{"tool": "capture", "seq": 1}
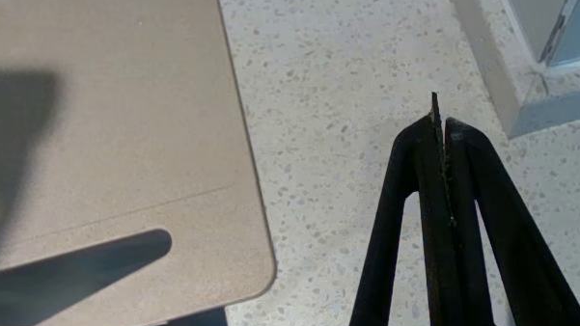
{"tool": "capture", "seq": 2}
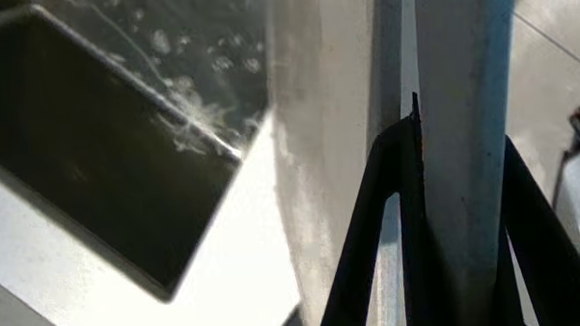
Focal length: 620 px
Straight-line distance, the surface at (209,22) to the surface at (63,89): 17.5 cm.
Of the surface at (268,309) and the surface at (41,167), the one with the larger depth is the surface at (41,167).
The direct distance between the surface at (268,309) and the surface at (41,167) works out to 28.1 cm.
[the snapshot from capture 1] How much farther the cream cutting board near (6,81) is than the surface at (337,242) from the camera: 4.8 cm.
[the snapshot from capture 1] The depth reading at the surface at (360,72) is 34.1 cm.
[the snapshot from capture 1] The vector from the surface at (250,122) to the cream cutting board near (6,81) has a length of 13.4 cm.
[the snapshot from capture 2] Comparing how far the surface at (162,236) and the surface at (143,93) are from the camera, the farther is the surface at (143,93).
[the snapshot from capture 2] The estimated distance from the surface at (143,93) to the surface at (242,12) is 16.6 cm.
